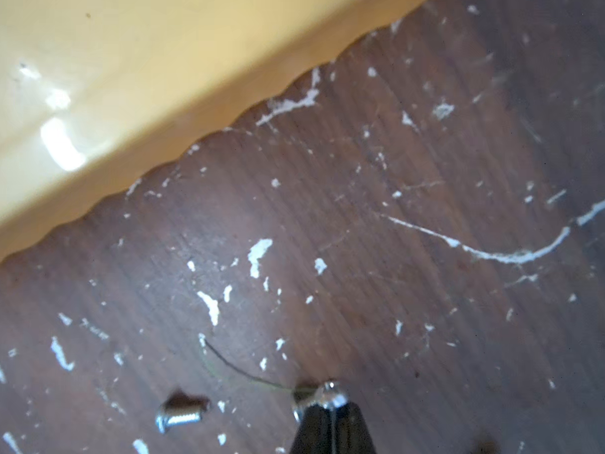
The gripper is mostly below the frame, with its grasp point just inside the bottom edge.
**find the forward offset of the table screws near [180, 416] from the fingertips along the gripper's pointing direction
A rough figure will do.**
About 1 centimetre, forward only.

